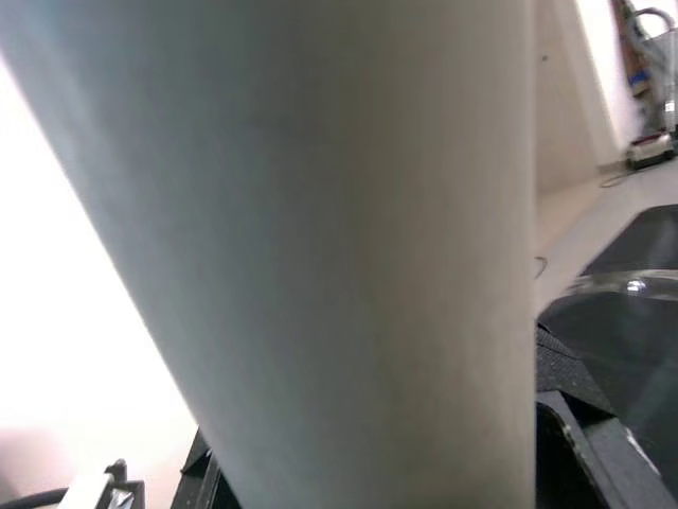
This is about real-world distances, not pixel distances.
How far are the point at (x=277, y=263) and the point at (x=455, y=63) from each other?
2.9 cm.
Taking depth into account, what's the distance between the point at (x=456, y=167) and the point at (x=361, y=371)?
2.8 cm.
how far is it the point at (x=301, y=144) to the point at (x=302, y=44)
1.0 cm.
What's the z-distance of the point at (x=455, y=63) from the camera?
4.6 cm.
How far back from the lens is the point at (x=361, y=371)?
5.5 cm.
